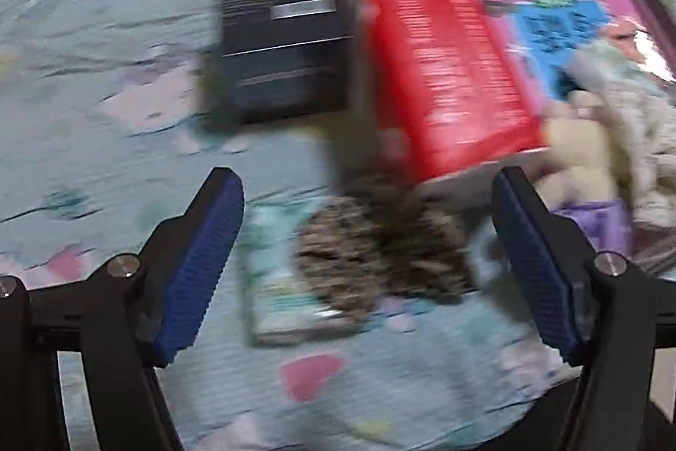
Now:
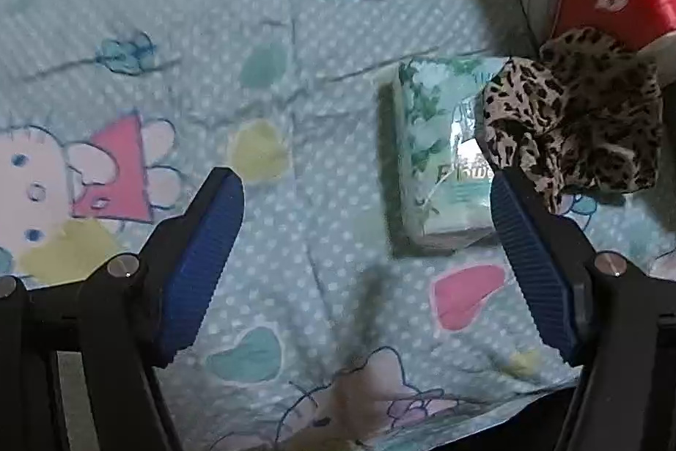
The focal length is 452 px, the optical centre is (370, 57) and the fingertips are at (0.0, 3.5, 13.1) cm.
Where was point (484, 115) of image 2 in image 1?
[297, 249]
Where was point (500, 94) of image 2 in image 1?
[307, 232]
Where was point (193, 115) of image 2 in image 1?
[111, 247]
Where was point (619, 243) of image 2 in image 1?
[456, 336]
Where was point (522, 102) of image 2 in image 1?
[326, 236]
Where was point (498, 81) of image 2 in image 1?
[311, 221]
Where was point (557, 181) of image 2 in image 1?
[372, 294]
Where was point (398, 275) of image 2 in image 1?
[253, 360]
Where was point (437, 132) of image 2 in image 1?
[267, 260]
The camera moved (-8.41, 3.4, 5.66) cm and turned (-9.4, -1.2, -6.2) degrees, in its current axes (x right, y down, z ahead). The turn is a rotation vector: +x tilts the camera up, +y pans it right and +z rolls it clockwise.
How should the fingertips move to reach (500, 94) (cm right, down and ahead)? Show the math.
Same point in image 1: (307, 232)
Lens distortion: small
With the camera's turn undone = (307, 232) rotated by (9.4, 1.2, 6.2) degrees = (306, 144)
Parallax in x = 306 − 500 = -194 px
Pixels from centre = 306 − 370 = -64 px
Depth = (focal length × move right − pixels from centre × move ahead) / parallax = (452 × (-8.41) − (-64) × 5.66) / (-194) = (-3801.32 − (-362.24)) / (-194) = -3439.08 / (-194) = 17.7 cm
Right of the camera = (x − centre x) × depth / focal length = (500 − 370) × 17.7 / 452 = 5.1 cm
Down from the camera = (y − centre y) × depth / focal length = (94 − 57) × 17.7 / 452 = 1.4 cm
Offset = (right, down, depth) − fingertips = (5.1, 1.4, 17.7) − (0.0, 3.5, 13.1) = (5.1, -2.1, 4.6) cm
Between the fingers? no
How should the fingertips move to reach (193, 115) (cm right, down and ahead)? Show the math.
Same point in image 1: (111, 247)
Lens distortion: too large to triangulate
Depth ≈ 17.6 cm
Right of the camera ≈ -7.4 cm
Down from the camera ≈ 2.4 cm
Offset = (right, down, depth) − fingertips = (-7.4, 2.4, 17.6) − (0.0, 3.5, 13.1) = (-7.4, -1.1, 4.5) cm
Between the fingers? no
